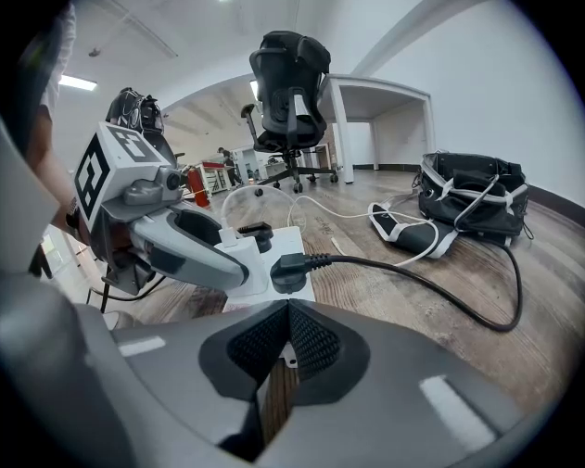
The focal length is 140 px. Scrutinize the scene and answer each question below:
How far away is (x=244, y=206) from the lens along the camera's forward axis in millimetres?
839

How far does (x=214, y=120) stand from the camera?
170.17 inches

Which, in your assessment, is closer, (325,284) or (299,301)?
(299,301)

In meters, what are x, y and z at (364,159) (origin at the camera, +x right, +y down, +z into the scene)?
(1.217, -1.243, 2.033)

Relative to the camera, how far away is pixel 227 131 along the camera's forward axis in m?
4.69

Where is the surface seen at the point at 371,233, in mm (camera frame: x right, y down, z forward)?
(159, -2, 261)

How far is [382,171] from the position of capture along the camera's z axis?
4.726ft

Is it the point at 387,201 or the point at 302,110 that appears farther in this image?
the point at 302,110

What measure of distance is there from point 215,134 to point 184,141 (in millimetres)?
1355

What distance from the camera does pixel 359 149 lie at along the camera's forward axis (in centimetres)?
207.3

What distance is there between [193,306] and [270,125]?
3.339 ft

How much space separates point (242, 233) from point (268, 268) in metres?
0.10

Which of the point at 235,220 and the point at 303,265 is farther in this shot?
the point at 235,220

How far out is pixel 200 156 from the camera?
481.5 centimetres

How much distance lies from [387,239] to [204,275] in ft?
0.78

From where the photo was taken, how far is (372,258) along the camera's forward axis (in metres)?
0.20

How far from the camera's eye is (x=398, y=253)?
7.41 inches

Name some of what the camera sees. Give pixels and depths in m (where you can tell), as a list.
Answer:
- office chair (290,81)
- black plug (287,272): 0.131 m
